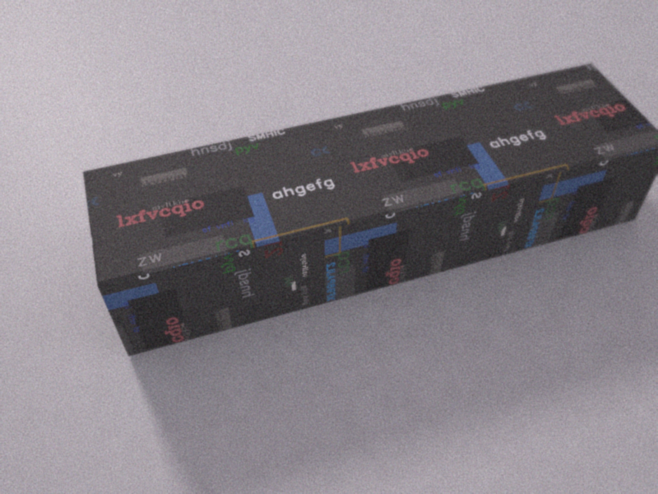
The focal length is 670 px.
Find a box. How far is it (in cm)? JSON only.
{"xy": [361, 202], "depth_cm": 19.8}
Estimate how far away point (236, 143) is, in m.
0.215
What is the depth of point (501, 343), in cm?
20.9
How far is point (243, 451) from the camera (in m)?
0.187
